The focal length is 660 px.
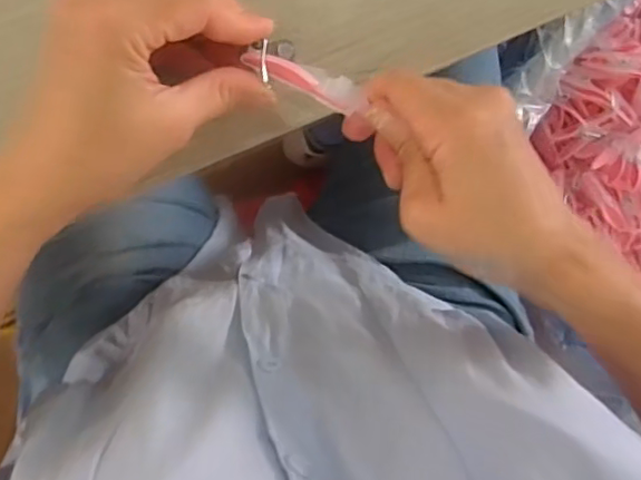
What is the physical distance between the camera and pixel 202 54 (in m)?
0.29

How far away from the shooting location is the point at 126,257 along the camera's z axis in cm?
48.5

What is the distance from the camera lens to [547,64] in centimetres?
65.4

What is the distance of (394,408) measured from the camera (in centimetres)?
27.7

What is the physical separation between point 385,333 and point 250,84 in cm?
13.8

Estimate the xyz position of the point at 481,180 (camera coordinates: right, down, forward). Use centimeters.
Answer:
(6.2, -2.4, 25.2)

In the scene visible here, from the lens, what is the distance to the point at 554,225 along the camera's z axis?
0.26 metres

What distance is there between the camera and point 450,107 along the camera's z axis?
9.80 inches

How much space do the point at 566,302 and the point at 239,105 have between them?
0.509 feet

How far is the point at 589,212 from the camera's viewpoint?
757mm

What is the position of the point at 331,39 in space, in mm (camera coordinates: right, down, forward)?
(5, -96, 300)

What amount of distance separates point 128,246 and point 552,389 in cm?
32.7

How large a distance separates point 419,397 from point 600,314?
8.0 cm

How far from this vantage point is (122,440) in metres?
0.24

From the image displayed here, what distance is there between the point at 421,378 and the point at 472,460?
0.150ft

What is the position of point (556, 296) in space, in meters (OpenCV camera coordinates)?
(0.093, 0.021, 0.265)

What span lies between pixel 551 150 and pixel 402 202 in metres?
0.52

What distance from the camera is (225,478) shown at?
23.7 centimetres
